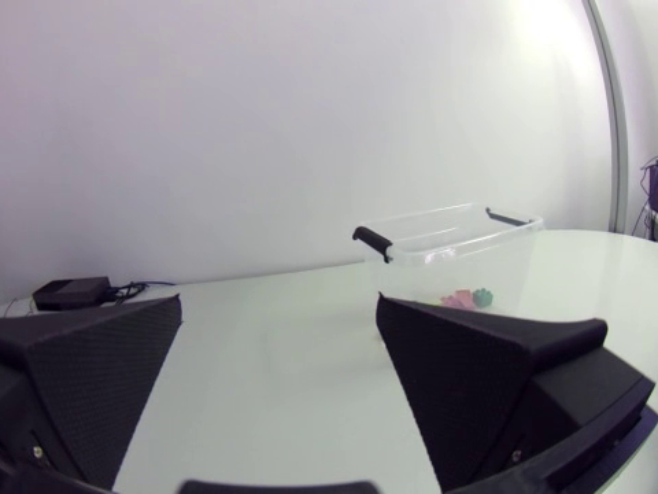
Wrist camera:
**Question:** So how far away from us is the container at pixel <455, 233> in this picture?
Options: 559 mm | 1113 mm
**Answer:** 559 mm

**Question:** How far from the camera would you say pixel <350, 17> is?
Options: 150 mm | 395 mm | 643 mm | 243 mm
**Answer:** 643 mm

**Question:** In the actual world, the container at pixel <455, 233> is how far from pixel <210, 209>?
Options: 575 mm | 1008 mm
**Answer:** 575 mm

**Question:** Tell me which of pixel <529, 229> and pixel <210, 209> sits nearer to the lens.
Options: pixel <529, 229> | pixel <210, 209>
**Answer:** pixel <529, 229>

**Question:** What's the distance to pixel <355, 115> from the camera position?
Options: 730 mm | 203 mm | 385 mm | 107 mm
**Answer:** 730 mm

